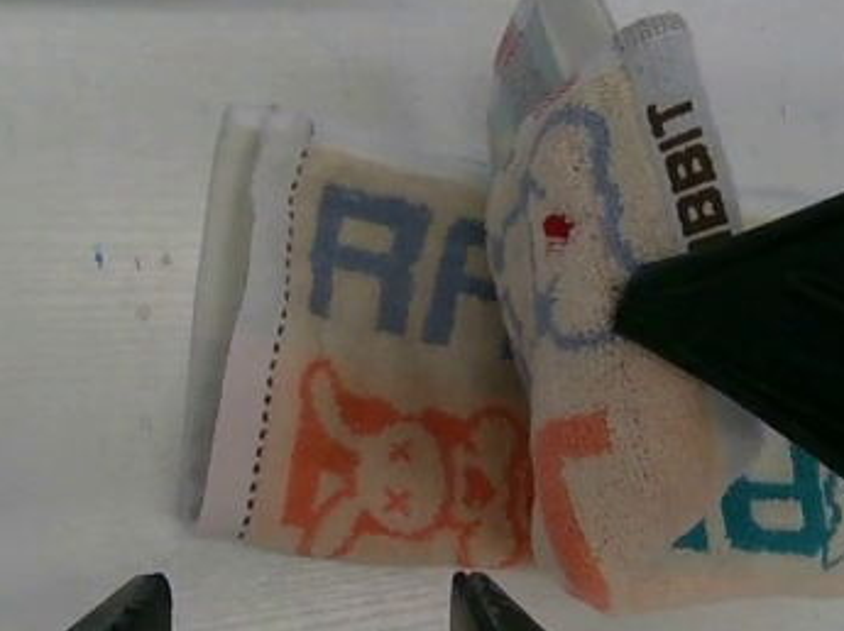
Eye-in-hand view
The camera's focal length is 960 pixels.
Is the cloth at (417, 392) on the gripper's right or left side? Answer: Right.
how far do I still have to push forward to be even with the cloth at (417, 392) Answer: Approx. 4.6 in.
